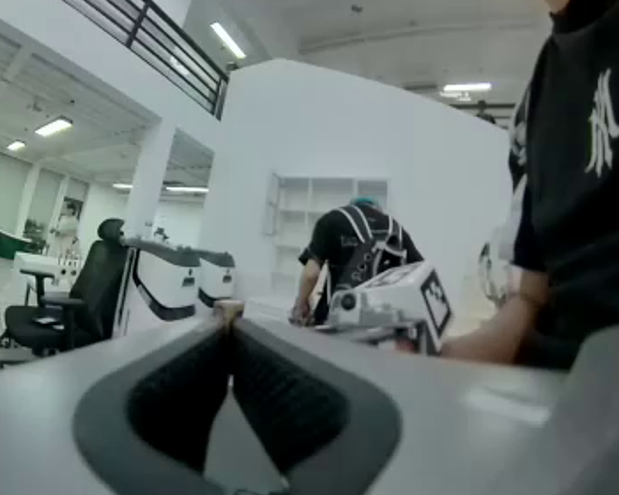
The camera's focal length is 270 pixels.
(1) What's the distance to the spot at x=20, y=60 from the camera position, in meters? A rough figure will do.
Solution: 1.07 m
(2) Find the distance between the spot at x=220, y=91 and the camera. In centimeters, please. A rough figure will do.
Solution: 336 cm
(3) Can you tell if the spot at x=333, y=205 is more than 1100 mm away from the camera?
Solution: Yes
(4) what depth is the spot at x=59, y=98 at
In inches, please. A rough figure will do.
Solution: 78 in
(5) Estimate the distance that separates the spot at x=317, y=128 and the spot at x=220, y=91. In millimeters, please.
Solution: 1828 mm
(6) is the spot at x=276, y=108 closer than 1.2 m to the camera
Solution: No
